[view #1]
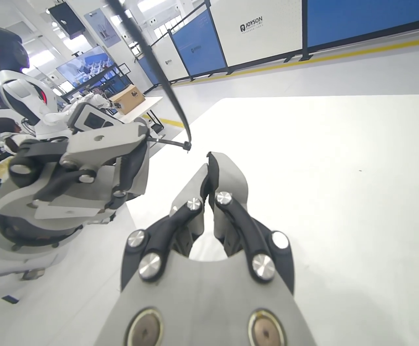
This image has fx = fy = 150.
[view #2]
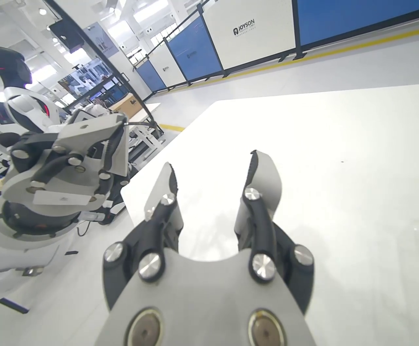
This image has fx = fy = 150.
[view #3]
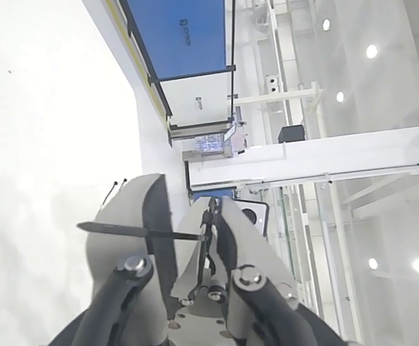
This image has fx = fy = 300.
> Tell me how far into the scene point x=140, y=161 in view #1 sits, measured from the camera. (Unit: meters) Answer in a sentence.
Point x=140, y=161 in view #1 lies at roughly 0.10 m from the camera.
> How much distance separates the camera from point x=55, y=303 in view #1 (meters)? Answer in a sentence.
Along the camera's viewing axis, point x=55, y=303 in view #1 is 1.15 m out.
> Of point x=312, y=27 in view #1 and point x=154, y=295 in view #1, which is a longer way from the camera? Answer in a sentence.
Given point x=312, y=27 in view #1 and point x=154, y=295 in view #1, the farther one from the lens is point x=312, y=27 in view #1.
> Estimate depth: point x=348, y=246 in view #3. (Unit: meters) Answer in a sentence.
The camera is separated from point x=348, y=246 in view #3 by 4.56 m.
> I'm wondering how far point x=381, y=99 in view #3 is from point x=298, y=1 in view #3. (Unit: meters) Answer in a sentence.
The segment joining point x=298, y=1 in view #3 and point x=381, y=99 in view #3 has a length of 2.13 m.
